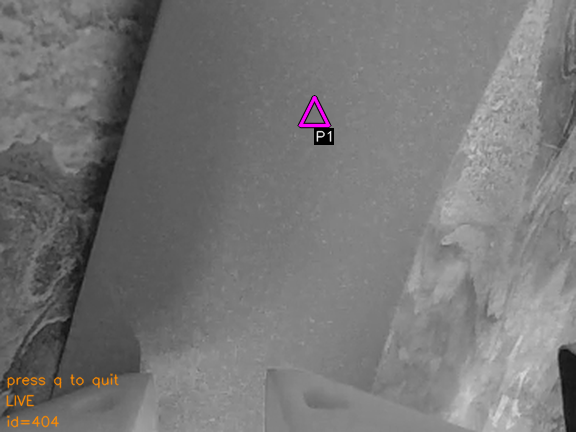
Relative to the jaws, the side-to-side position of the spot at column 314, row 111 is 1.6 centimetres right.
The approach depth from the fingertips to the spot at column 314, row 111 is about 1.9 centimetres.
